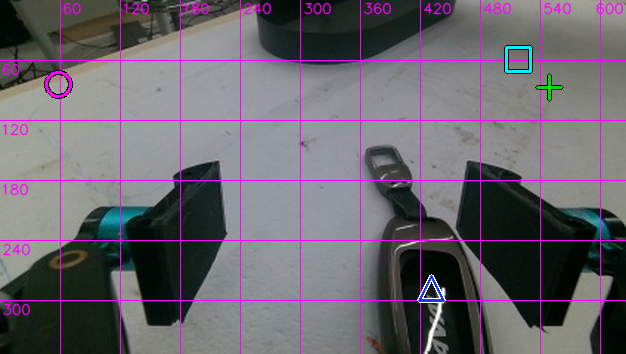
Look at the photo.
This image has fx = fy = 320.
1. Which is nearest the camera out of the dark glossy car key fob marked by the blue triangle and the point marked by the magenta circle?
dark glossy car key fob marked by the blue triangle
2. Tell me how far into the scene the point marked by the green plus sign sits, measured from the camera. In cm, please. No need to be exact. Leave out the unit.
28
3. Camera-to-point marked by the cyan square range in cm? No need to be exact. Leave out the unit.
32
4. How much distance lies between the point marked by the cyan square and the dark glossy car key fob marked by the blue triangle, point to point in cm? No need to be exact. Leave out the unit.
29
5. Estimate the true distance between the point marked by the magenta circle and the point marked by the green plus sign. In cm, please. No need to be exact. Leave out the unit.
45
